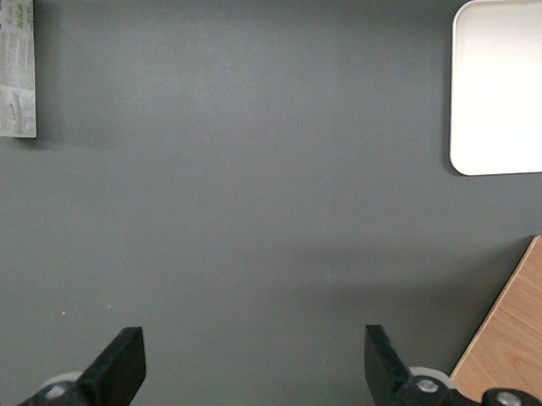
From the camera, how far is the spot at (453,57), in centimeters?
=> 58.2 cm
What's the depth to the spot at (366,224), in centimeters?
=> 62.8 cm
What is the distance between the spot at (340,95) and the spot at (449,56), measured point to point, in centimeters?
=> 17.9 cm
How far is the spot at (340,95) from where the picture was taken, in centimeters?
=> 59.6 cm
